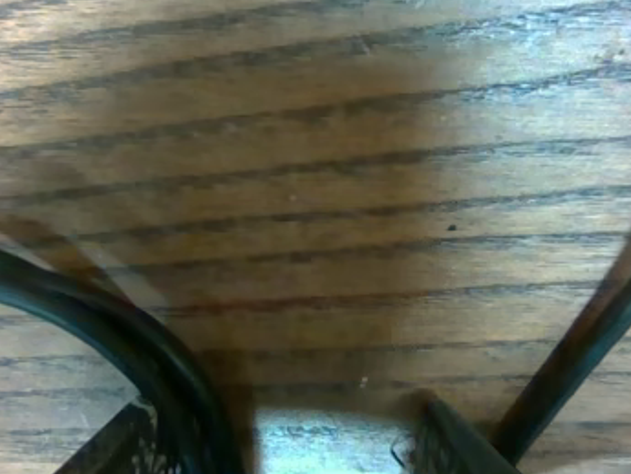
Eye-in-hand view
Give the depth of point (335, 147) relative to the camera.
approximately 9 centimetres
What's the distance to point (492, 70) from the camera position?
approximately 9 centimetres
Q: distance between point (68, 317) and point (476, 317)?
approximately 6 centimetres
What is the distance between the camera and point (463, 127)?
approximately 9 centimetres
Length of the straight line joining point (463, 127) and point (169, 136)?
approximately 4 centimetres
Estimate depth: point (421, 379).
approximately 10 centimetres
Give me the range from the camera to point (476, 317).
approximately 9 centimetres
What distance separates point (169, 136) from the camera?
approximately 9 centimetres
